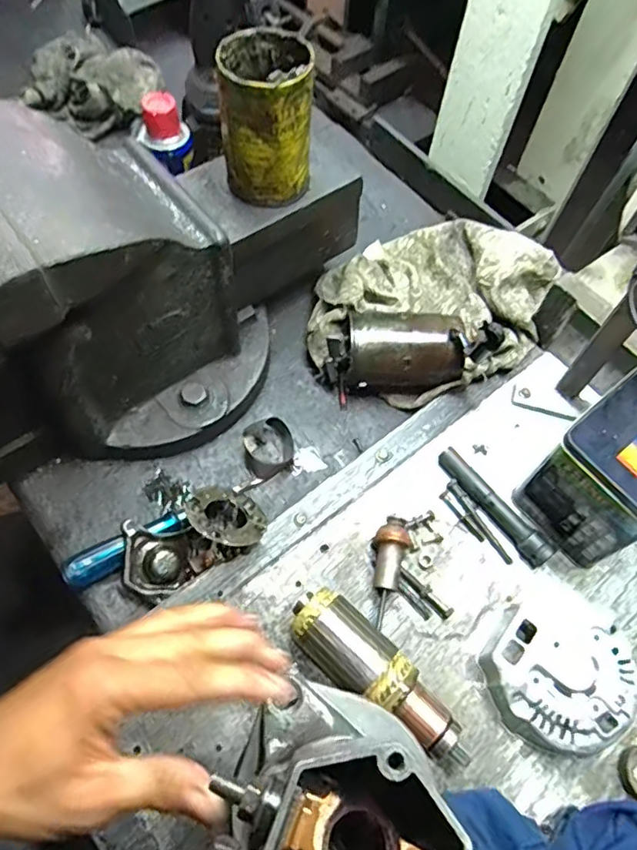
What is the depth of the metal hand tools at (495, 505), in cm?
51.8
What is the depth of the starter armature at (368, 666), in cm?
43.5
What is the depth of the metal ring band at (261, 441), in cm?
56.3
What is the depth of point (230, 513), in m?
0.498
